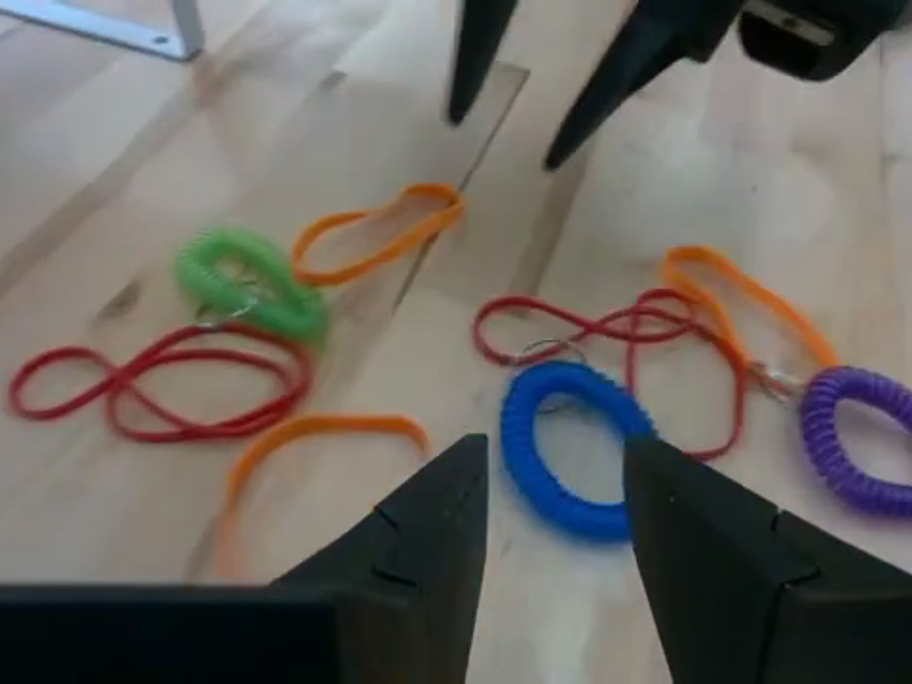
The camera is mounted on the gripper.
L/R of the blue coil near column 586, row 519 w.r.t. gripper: right
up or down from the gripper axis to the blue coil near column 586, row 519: down
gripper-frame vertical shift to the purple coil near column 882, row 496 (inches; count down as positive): 1.8
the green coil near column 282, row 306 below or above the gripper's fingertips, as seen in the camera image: above
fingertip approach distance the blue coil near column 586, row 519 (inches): 1.8
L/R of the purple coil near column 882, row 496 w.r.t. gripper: right
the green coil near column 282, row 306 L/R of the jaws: left
